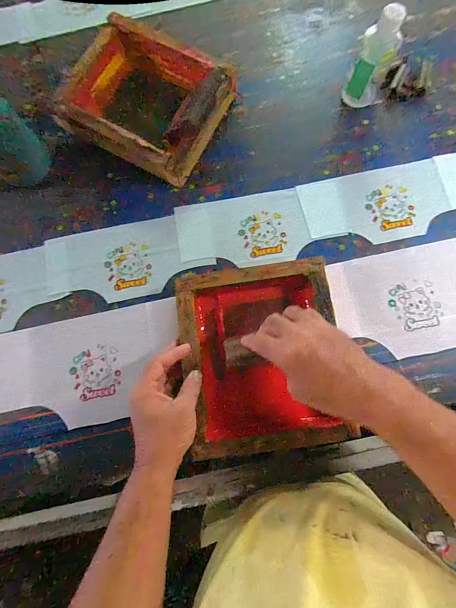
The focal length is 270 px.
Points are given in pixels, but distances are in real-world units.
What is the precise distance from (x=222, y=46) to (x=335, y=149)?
339mm

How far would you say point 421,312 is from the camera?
1.435 feet

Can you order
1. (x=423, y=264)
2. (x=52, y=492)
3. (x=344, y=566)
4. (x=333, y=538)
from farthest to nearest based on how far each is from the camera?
(x=423, y=264)
(x=52, y=492)
(x=333, y=538)
(x=344, y=566)

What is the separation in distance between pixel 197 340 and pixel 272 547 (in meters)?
0.25

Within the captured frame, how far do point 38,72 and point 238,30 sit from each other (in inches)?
16.41

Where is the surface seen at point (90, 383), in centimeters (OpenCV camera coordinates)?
(-21.8, 12.7, 43.3)

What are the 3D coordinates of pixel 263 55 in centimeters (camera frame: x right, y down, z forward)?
(7.4, -52.1, 57.3)

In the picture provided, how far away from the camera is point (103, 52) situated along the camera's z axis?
1.652ft

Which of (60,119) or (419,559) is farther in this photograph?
(60,119)

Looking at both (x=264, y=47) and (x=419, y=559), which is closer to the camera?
(x=419, y=559)

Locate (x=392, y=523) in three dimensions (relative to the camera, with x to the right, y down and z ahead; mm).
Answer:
(180, 241, 298)

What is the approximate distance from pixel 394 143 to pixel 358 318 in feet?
1.16

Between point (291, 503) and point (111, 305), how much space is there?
38.4 cm

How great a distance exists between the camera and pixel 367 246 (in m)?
0.46

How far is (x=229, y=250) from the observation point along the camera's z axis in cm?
47.1

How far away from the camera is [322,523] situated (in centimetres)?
29.1

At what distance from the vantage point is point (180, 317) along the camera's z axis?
404mm

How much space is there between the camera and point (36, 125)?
48.0 centimetres

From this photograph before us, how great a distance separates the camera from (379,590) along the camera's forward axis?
0.756 ft

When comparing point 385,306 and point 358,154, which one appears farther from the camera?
point 358,154

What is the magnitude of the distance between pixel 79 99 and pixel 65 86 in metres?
0.03

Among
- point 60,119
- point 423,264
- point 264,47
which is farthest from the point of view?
point 264,47

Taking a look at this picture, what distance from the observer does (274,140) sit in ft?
1.73
